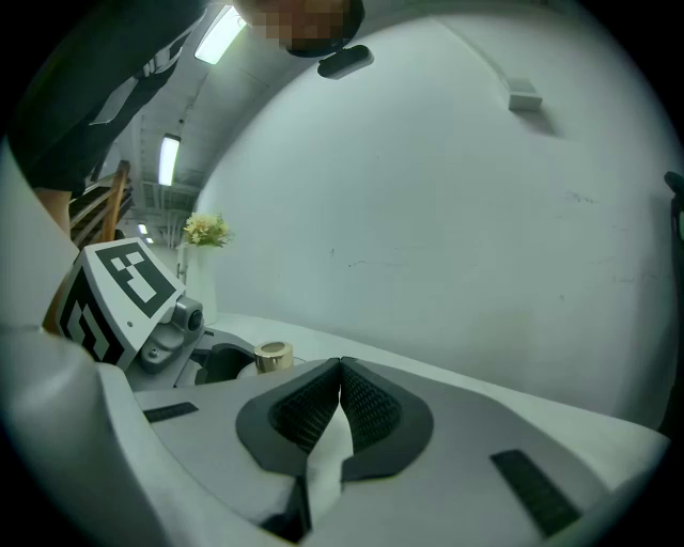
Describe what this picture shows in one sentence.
A fisheye view past dark gripper fingers shows a white surface beside a plain white wall, with a tan roll, a device bearing black-and-white square markers, flowers and part of a person on the left.
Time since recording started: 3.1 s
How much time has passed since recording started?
3.1 seconds have passed since recording started.
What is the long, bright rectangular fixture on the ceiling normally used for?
It is normally used to light up the room.
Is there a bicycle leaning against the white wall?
No, there is no bicycle against the wall.
Depth estimate for the point seen at (274, 355), please. Report lengths in cm.
10.3
